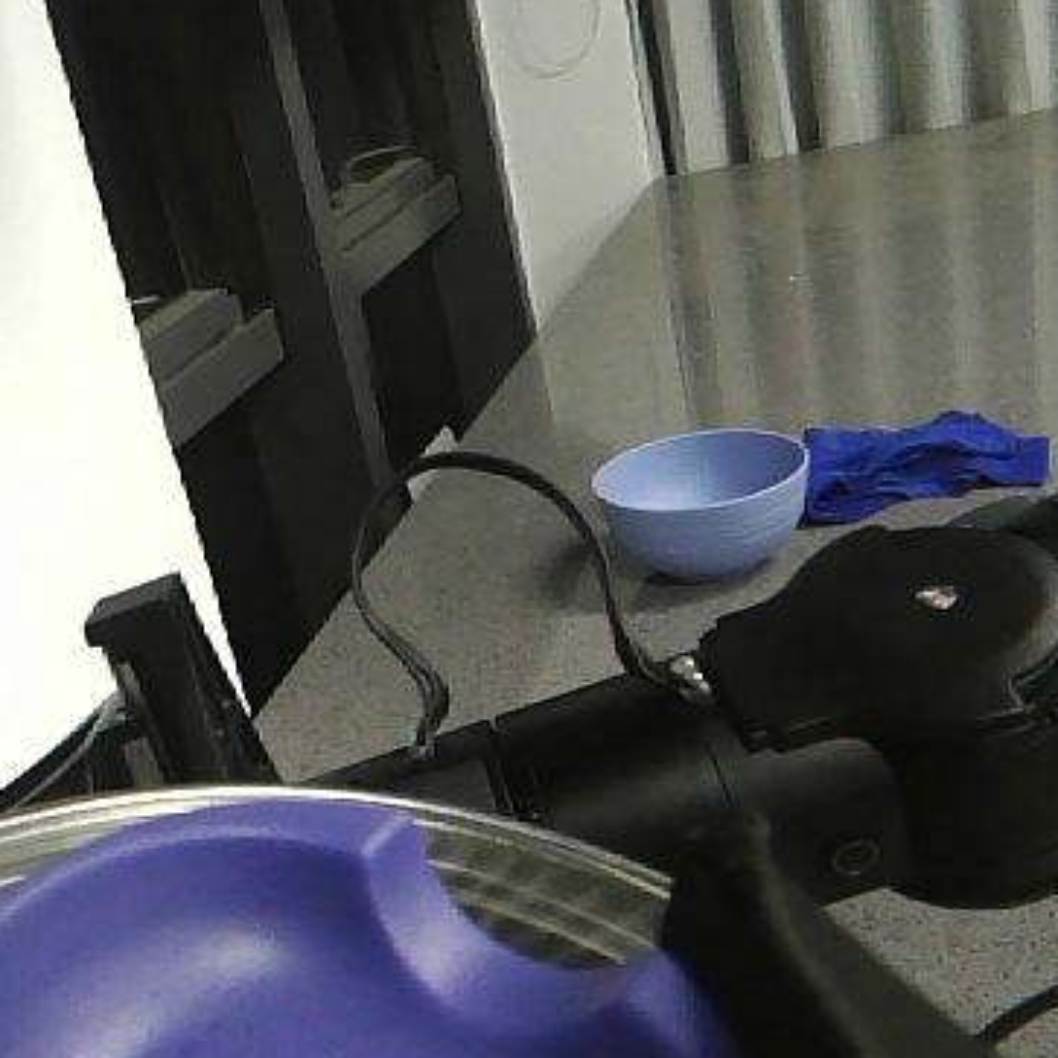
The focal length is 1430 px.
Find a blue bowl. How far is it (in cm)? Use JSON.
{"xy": [703, 502], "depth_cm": 102.5}
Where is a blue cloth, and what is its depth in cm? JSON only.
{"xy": [864, 470], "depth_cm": 103.8}
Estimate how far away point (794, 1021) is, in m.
0.087
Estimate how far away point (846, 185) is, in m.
2.059
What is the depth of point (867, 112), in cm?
233.2
